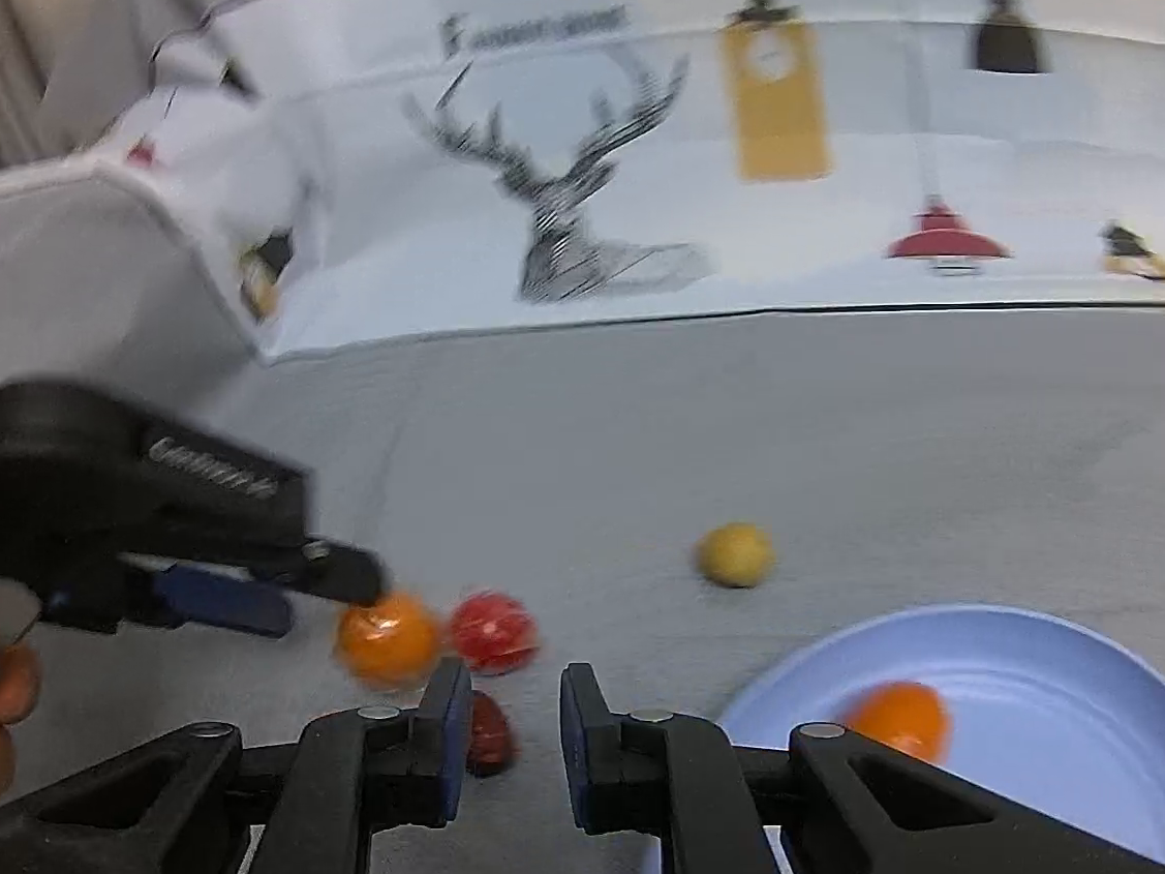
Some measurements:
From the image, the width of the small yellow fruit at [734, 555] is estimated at 0.033 metres.
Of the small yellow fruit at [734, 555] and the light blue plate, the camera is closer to the light blue plate.
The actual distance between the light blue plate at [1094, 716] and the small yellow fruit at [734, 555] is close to 0.155 metres.
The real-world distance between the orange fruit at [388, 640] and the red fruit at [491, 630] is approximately 0.039 metres.
